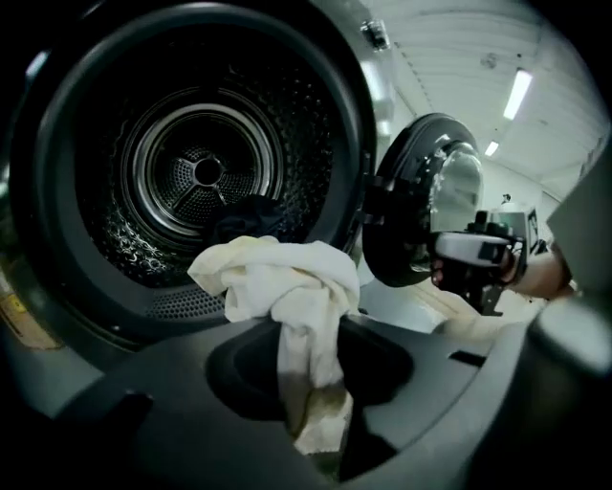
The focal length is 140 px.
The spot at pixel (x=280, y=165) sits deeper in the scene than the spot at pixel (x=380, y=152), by 33.7 centimeters.
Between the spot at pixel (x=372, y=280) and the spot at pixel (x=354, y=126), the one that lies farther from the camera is the spot at pixel (x=372, y=280).
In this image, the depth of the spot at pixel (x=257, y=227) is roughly 36.1 centimeters.
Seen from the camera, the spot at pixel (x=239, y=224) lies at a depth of 33.6 centimeters.
